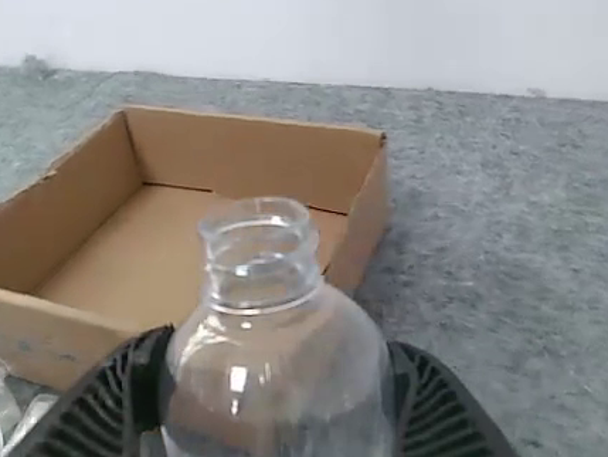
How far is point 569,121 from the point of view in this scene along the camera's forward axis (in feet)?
1.437

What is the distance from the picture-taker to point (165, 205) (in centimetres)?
38.7

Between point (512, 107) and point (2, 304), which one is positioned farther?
point (512, 107)

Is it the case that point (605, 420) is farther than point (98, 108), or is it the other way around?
point (98, 108)

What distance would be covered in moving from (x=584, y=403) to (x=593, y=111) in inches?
10.01

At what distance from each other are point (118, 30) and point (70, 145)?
0.451ft

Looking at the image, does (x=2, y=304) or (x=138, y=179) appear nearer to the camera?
(x=2, y=304)

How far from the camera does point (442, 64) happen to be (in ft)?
1.610

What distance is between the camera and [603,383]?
267 mm

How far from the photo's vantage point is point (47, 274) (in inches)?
13.40

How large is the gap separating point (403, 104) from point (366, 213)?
19.0 cm

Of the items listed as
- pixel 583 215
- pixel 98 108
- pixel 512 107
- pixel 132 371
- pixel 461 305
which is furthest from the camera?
pixel 98 108

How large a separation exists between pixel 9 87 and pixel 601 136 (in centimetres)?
49.0

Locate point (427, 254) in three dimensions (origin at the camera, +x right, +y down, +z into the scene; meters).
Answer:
(0.065, 0.014, 0.340)

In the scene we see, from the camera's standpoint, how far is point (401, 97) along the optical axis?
0.487 meters

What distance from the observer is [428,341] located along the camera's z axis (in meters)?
0.292

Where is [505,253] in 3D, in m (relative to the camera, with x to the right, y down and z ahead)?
(0.105, 0.013, 0.337)

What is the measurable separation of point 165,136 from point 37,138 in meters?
0.166

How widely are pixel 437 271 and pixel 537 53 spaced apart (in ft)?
0.737

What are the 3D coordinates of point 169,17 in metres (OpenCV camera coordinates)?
(-0.113, -0.176, 0.530)

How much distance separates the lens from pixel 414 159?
1.365 ft

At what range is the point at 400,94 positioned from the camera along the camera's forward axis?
492mm

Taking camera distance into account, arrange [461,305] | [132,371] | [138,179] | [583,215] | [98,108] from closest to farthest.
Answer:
[132,371], [461,305], [583,215], [138,179], [98,108]
